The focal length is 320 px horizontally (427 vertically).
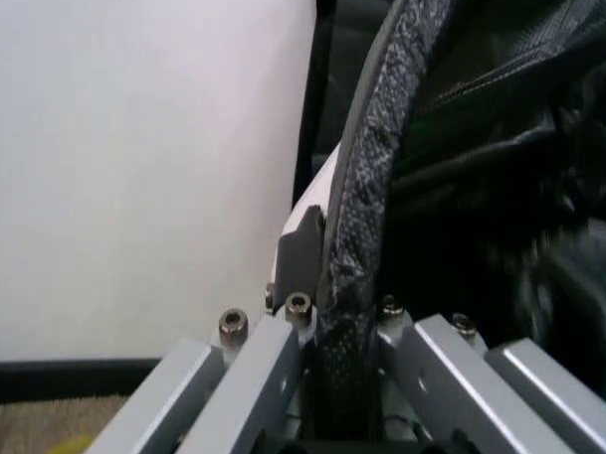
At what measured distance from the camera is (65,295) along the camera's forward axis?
398 mm

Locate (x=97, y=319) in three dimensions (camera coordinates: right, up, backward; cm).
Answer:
(-27.3, -9.2, -42.0)

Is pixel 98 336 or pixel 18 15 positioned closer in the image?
pixel 18 15

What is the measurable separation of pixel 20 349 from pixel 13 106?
24.0 centimetres

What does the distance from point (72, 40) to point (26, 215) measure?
160 millimetres

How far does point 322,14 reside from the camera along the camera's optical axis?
1.131ft

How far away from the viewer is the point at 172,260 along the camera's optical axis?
417 millimetres

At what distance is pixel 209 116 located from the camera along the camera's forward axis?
368 millimetres

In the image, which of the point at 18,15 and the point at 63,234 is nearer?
the point at 18,15

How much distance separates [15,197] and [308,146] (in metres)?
0.330

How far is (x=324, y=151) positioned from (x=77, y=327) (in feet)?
1.199

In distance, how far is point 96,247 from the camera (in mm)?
387

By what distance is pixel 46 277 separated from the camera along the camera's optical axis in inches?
15.14

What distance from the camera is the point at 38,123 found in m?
0.329

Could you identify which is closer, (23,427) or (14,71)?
(14,71)

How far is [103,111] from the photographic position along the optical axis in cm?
34.0

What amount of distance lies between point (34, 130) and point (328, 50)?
31.4 centimetres

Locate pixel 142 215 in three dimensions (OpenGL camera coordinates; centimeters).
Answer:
(-19.5, 1.1, -38.7)

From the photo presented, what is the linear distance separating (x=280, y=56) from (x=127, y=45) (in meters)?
0.158

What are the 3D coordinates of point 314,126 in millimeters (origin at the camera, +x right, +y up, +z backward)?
(13, 86, -369)

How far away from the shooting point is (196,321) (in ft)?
1.501
